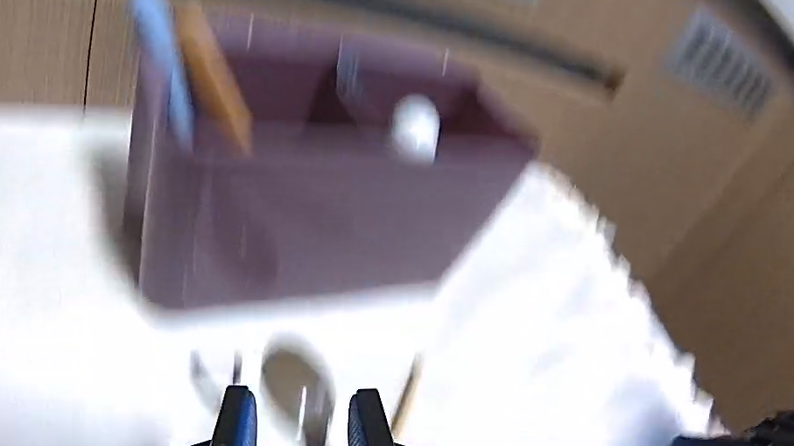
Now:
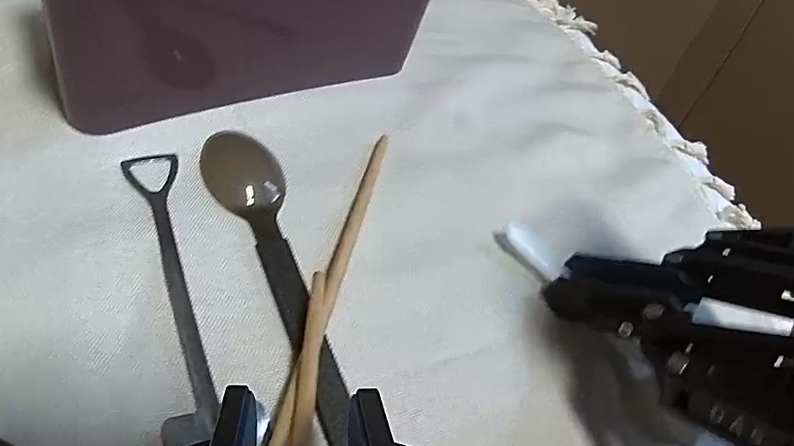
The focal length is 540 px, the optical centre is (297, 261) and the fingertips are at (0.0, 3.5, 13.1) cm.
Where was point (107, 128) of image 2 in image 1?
[175, 307]
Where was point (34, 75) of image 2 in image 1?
[105, 229]
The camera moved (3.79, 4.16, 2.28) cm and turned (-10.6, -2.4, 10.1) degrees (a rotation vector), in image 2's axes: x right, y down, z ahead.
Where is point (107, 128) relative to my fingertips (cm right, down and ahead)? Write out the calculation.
Same point in image 1: (175, 307)
Lens distortion: too large to triangulate
Estimated depth: about 21.7 cm
Right of the camera: about -8.2 cm
Down from the camera: about -5.7 cm
From the fingertips = (right, down, depth) - fingertips = (-8.2, -5.7, 21.7) - (0.0, 3.5, 13.1) = (-8.2, -9.2, 8.6) cm
Would the fingertips close on that exact spot? no
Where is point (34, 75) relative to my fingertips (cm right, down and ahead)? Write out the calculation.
Same point in image 1: (105, 229)
Lens distortion: too large to triangulate
Estimated depth: about 23.4 cm
Right of the camera: about -13.1 cm
Down from the camera: about -9.3 cm
From the fingertips = (right, down, depth) - fingertips = (-13.1, -9.3, 23.4) - (0.0, 3.5, 13.1) = (-13.1, -12.8, 10.3) cm
Would the fingertips close on that exact spot? no
